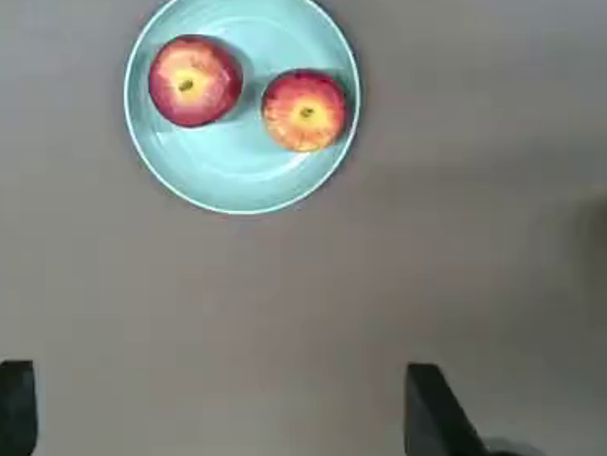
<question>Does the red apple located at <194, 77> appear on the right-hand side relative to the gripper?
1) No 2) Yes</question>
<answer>1</answer>
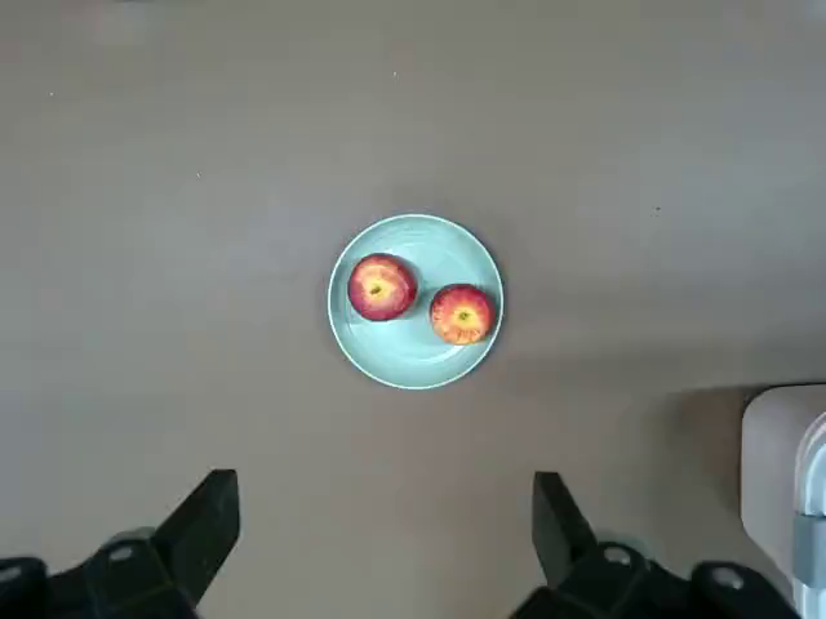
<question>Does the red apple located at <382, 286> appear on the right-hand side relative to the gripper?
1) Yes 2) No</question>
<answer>2</answer>
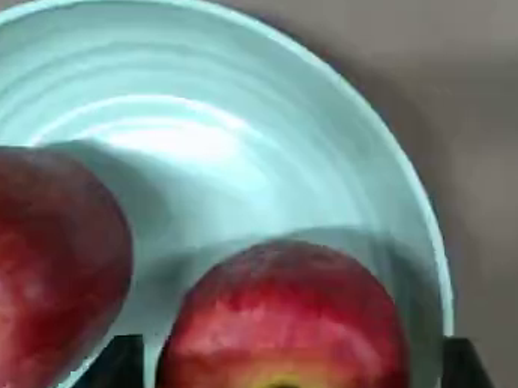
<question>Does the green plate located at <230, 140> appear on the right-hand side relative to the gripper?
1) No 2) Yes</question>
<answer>1</answer>
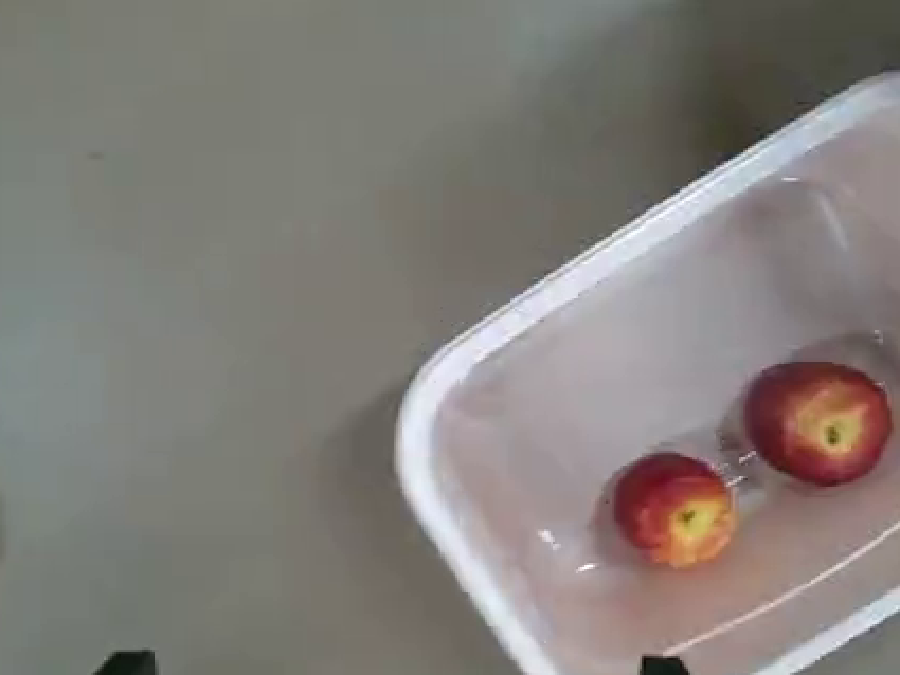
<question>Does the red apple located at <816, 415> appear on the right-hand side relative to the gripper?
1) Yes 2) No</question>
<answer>1</answer>
